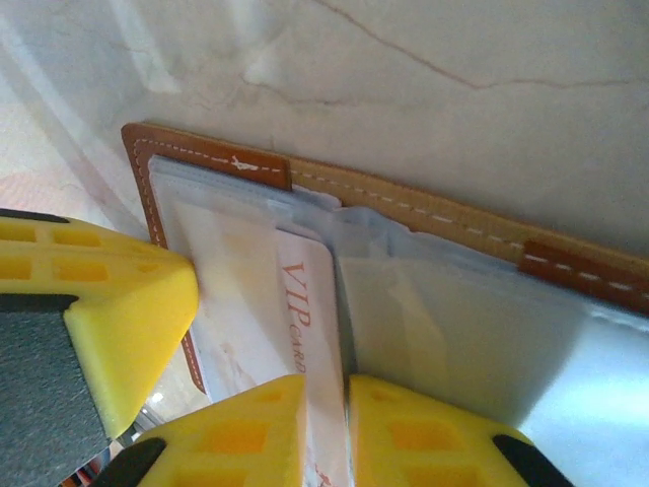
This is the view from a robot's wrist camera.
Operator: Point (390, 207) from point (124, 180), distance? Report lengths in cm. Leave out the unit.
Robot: 9.6
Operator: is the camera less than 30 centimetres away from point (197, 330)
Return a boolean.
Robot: true
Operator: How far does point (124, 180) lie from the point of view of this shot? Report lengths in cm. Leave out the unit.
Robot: 12.6
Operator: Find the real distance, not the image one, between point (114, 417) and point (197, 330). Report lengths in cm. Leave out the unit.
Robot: 4.1
